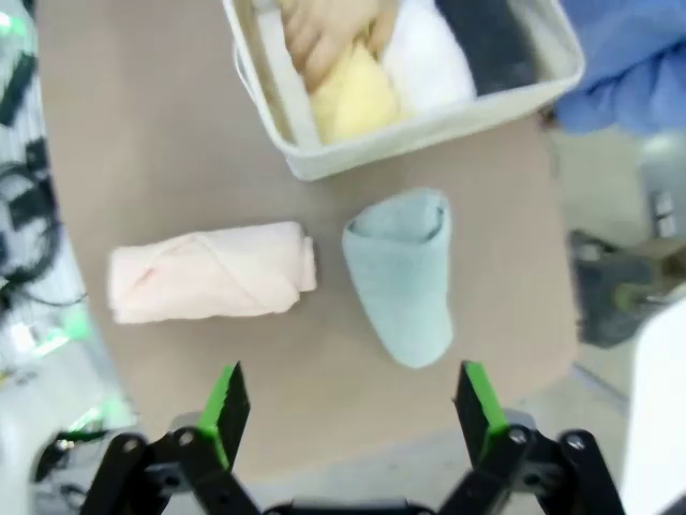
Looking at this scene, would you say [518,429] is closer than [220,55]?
Yes

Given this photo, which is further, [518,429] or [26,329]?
[26,329]

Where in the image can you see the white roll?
[430, 64]

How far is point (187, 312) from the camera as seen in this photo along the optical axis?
0.37m

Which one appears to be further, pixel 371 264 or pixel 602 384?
pixel 602 384

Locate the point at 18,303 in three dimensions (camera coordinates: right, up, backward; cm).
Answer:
(-60.8, -6.9, -54.2)

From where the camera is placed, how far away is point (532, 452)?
0.285 ft

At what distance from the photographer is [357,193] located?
1.362 ft

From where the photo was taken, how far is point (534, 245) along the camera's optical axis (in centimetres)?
43.4

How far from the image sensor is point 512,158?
41.5cm

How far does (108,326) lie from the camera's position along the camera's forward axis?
1.393 feet

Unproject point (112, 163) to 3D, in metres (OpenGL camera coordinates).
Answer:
(-0.277, 0.123, -0.397)

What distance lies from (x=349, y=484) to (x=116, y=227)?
4.872 feet

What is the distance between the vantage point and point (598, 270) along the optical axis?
1.04 metres

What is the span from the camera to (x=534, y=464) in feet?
0.28

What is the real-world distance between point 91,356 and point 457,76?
2.237 feet

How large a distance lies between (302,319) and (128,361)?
236 mm

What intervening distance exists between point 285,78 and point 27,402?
54.2cm
